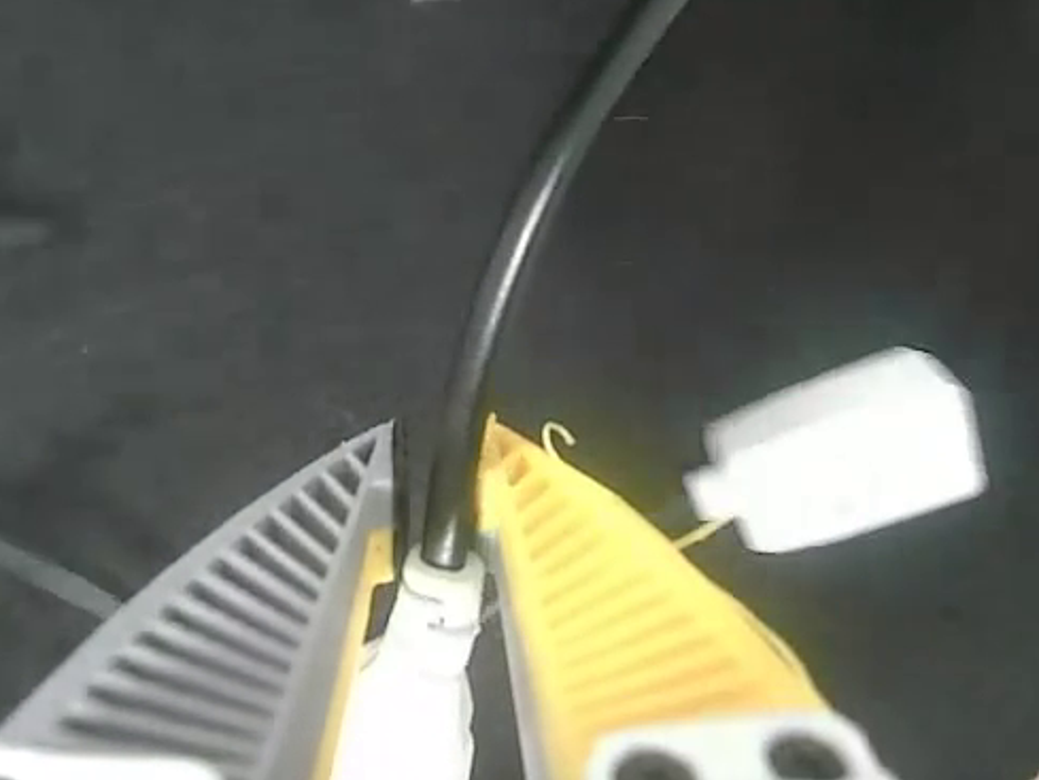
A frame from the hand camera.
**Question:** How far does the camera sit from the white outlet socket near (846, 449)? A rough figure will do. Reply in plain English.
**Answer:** Its depth is about 21 centimetres.

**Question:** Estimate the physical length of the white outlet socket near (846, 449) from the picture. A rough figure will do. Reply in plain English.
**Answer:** close to 7 centimetres

